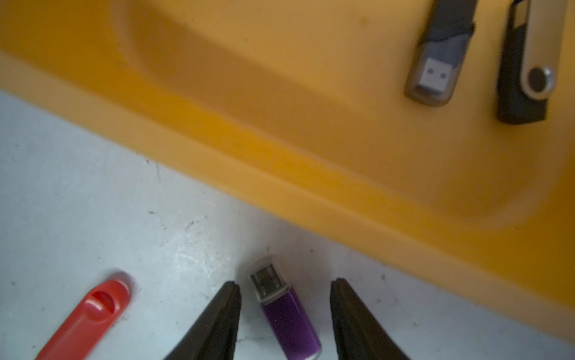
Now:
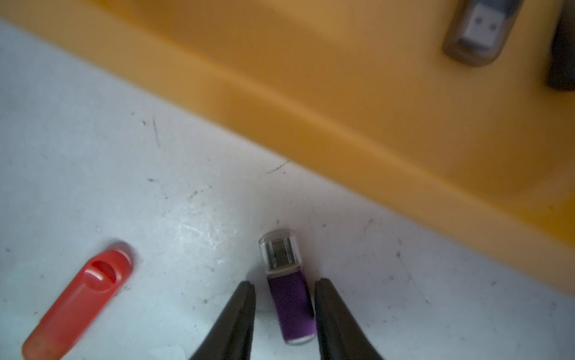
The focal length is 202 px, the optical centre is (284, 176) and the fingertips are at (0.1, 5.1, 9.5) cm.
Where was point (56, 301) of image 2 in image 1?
[56, 333]
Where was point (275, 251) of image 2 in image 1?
[262, 280]
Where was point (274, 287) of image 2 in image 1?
[268, 312]
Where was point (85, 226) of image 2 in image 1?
[87, 258]
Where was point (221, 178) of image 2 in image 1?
[216, 208]
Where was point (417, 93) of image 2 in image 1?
[386, 129]
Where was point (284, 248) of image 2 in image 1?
[269, 274]
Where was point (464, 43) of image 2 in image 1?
[421, 88]
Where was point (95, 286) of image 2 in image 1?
[94, 316]
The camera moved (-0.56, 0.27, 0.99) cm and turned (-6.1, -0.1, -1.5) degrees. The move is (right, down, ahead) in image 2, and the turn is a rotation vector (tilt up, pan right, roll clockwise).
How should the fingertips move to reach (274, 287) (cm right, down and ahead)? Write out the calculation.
Same point in image 1: (268, 312)
Lens distortion: small
With the camera's turn undone = (268, 312) rotated by (6.1, 0.1, 1.5) degrees = (266, 282)
Disparity in x = 266 − 274 = -8 px, too small to triangulate
Depth by eye ≈ 8.8 cm
Right of the camera ≈ -0.4 cm
Down from the camera ≈ 4.5 cm
Offset = (right, down, depth) − fingertips = (-0.4, 4.5, 8.8) − (0.1, 5.1, 9.5) = (-0.5, -0.6, -0.7) cm
Between the fingers? yes
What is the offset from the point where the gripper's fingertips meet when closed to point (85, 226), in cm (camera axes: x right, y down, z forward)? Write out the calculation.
Same point in image 1: (87, 258)
Lens distortion: small
With the camera's turn undone = (87, 258) rotated by (6.1, 0.1, 1.5) degrees = (93, 229)
Disparity in x = 93 − 85 = 8 px, too small to triangulate
Depth by eye ≈ 9.2 cm
Right of the camera ≈ -9.1 cm
Down from the camera ≈ 2.1 cm
Offset = (right, down, depth) − fingertips = (-9.1, 2.1, 9.2) − (0.1, 5.1, 9.5) = (-9.2, -3.0, -0.3) cm
Between the fingers? no
